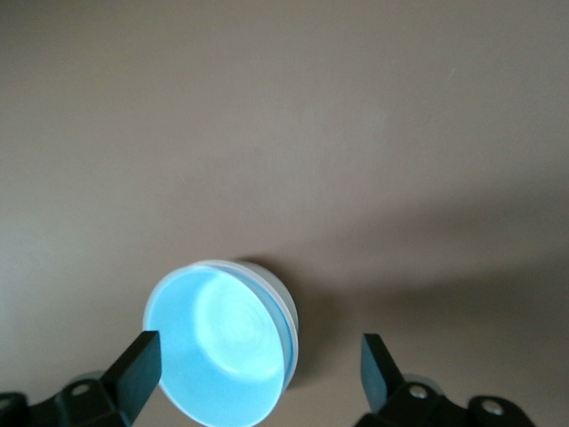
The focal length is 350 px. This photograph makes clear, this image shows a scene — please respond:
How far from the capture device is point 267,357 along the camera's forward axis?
11.01 inches

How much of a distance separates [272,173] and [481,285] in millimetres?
181

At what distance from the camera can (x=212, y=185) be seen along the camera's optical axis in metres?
0.306

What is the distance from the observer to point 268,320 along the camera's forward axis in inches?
10.97

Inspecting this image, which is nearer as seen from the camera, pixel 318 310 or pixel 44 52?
pixel 318 310

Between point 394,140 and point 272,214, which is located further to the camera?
point 272,214

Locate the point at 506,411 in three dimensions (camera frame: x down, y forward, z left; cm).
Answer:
(5.3, 9.2, -6.0)

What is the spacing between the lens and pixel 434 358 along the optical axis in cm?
26.4

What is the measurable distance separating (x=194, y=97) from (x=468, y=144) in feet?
0.740

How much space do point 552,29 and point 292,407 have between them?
346mm

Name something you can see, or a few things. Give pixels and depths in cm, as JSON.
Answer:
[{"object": "blue bowl", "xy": [223, 347], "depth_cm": 29.1}, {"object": "white bowl", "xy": [292, 320], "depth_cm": 25.5}]

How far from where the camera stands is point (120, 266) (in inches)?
13.47

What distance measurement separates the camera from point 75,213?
0.353 meters

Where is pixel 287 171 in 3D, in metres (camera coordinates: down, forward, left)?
(-0.036, 0.284, -0.001)

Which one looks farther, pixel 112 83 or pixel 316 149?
pixel 112 83

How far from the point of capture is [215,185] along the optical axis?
30.4 centimetres

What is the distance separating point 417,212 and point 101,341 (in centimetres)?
33.7

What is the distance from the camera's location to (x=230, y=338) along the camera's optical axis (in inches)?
11.40
